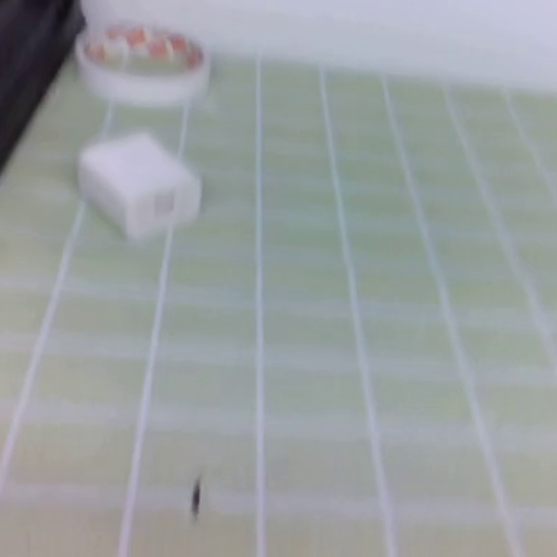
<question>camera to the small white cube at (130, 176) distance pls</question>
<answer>45.5cm</answer>
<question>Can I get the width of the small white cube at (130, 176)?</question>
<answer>6.5cm</answer>
